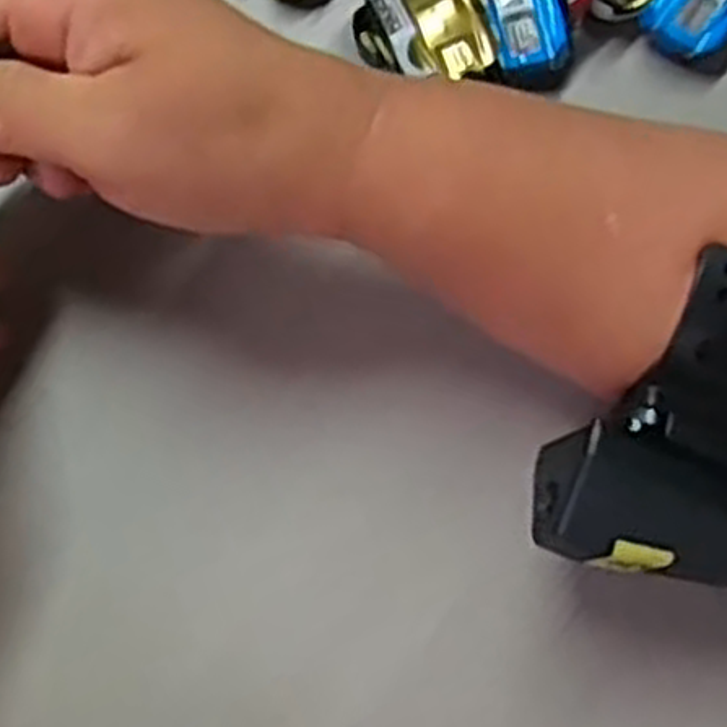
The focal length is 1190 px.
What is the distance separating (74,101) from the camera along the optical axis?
0.925 ft

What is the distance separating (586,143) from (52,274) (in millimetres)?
169

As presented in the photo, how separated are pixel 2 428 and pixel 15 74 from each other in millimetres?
113

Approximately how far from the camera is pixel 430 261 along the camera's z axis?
0.312 m

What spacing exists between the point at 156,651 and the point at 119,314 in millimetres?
99

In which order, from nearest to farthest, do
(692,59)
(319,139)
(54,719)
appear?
(319,139) < (54,719) < (692,59)

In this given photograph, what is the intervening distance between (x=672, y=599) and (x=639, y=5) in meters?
0.194

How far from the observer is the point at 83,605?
13.61 inches

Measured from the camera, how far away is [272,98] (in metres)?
0.293

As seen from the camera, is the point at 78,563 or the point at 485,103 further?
the point at 78,563

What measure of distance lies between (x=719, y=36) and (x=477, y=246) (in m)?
0.149

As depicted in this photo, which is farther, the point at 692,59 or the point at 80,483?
the point at 692,59

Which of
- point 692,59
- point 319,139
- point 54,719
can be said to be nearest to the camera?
point 319,139

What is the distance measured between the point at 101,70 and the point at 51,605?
151 millimetres

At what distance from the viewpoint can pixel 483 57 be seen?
1.256 feet

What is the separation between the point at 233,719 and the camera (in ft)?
1.125

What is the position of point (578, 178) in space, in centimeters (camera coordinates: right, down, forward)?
(5.5, -4.8, 30.2)

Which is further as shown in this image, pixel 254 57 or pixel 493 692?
pixel 493 692

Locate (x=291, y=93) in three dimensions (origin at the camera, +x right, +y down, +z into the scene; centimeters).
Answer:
(-1.8, -6.8, 29.6)

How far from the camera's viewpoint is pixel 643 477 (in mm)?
310

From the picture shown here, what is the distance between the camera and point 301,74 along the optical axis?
0.989 ft

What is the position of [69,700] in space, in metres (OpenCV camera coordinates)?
(-0.079, 0.089, 0.336)

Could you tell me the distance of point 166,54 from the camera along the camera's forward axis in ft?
0.937
